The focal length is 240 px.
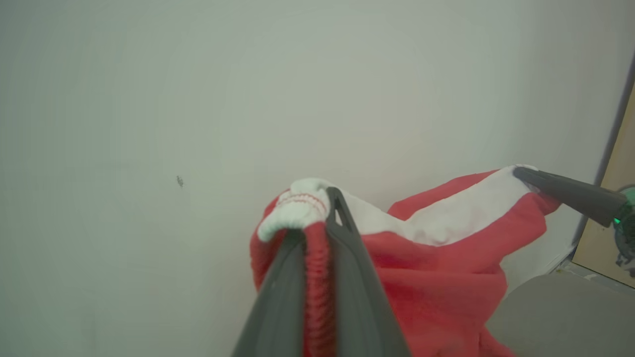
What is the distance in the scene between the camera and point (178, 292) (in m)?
0.218

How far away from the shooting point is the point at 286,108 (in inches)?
8.95

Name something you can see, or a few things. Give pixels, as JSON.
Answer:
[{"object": "garment", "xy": [436, 277]}]

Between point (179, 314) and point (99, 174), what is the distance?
14.3cm

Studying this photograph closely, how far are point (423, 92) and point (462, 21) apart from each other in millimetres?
159

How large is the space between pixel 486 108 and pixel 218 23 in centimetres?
43.7

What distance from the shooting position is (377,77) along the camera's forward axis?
0.886 feet

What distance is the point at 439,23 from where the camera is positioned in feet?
1.098

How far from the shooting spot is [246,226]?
9.26 inches

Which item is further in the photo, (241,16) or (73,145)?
(241,16)

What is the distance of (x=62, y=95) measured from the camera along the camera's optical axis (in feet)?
0.494

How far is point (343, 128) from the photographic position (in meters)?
0.264

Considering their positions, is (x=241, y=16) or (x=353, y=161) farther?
(x=353, y=161)

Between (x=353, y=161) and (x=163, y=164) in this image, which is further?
(x=353, y=161)

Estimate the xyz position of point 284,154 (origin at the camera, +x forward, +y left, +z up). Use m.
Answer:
(0.238, 0.034, 0.034)

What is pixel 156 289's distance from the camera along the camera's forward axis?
8.16 inches

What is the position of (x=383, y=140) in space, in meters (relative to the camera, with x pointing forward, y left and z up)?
(0.295, -0.079, 0.060)

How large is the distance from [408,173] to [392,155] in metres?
0.042
